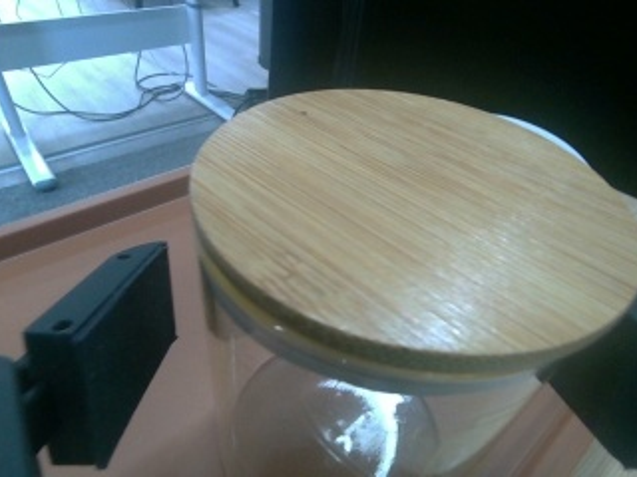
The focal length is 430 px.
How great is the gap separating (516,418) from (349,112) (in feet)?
0.341

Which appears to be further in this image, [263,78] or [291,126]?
[263,78]

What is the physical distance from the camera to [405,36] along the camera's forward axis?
1.219m

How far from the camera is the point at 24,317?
139 mm

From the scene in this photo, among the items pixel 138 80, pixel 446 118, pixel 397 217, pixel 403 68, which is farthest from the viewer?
pixel 138 80

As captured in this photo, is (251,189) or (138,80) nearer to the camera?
(251,189)

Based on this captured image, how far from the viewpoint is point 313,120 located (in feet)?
0.263

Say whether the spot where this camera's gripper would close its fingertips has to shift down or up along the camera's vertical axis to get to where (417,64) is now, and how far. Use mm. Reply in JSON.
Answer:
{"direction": "up", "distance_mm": 489}

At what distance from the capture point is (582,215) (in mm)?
64

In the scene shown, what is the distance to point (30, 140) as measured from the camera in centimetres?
151.1

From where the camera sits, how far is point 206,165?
0.216 feet

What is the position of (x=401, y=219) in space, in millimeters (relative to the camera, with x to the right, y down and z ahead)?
(11, -3, 61)

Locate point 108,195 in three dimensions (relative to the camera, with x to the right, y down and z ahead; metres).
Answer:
(-0.088, -0.018, 0.177)

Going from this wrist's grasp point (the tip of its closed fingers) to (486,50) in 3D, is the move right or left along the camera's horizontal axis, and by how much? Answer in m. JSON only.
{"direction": "right", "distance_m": 0.375}

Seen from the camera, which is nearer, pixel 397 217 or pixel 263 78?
pixel 397 217

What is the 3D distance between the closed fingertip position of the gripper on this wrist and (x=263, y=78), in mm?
2354

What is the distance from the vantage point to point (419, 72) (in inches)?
47.24

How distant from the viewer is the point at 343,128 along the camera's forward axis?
0.079 m

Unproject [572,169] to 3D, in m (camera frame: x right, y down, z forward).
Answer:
(0.043, -0.012, 0.075)

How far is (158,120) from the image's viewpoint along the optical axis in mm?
1801

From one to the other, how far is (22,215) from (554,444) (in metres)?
1.502

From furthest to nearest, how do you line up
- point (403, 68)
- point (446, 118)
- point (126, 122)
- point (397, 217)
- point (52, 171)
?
point (126, 122), point (52, 171), point (403, 68), point (446, 118), point (397, 217)

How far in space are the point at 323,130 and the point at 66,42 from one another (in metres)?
1.777

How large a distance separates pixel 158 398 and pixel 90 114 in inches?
77.38

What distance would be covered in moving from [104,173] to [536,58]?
1.333 meters

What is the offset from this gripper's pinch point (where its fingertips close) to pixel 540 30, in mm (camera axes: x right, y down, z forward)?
(431, -418, 745)

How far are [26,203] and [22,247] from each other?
1.404 metres
